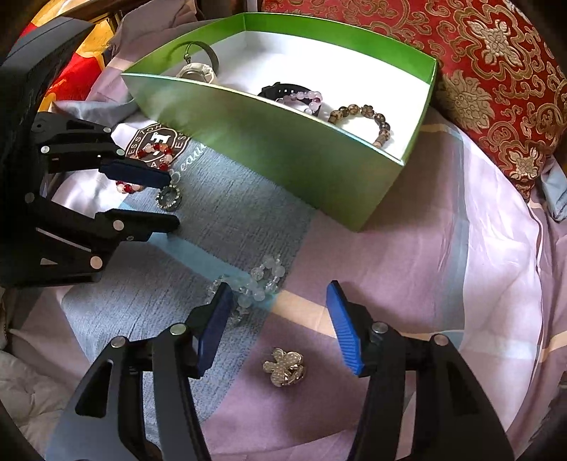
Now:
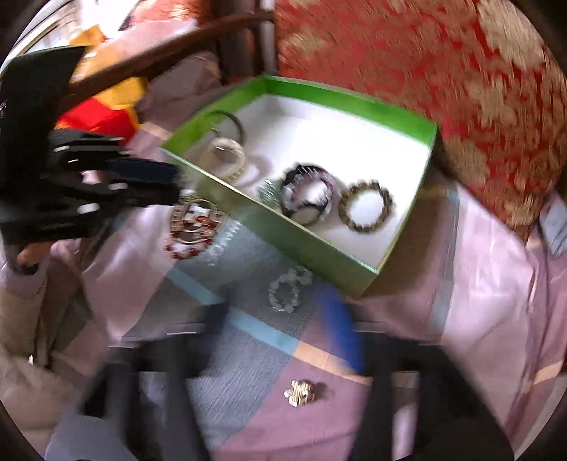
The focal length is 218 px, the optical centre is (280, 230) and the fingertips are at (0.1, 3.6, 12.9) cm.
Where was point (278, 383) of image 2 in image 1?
[253, 353]
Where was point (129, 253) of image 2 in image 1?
[80, 194]
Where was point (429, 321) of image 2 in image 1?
[449, 261]
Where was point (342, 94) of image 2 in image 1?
[332, 23]
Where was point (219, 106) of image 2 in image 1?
[194, 37]
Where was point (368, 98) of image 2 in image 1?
[362, 27]
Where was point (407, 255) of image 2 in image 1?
[414, 183]
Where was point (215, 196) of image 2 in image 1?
[180, 120]
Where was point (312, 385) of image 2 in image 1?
[302, 356]
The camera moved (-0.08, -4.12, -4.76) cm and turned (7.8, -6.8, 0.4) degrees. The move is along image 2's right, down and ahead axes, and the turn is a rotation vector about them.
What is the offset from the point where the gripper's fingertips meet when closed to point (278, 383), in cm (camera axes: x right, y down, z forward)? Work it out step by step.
Same point in image 1: (253, 353)
Lens distortion: too large to triangulate
Estimated depth ~ 14.6 cm
Right of the camera ~ -0.1 cm
Down from the camera ~ 12.4 cm
From the fingertips = (right, down, depth) - fingertips = (-0.1, 12.4, 14.6) - (0.1, 3.6, 12.9) = (-0.2, 8.8, 1.7) cm
Is that point where the fingertips would close? no
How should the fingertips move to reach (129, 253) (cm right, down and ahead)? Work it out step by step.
Same point in image 1: (80, 194)
Lens distortion: too large to triangulate
Estimated depth ~ 23.1 cm
Right of the camera ~ -19.3 cm
Down from the camera ~ 2.9 cm
From the fingertips = (right, down, depth) - fingertips = (-19.3, 2.9, 23.1) - (0.1, 3.6, 12.9) = (-19.4, -0.7, 10.2) cm
Is that point where the fingertips would close? no
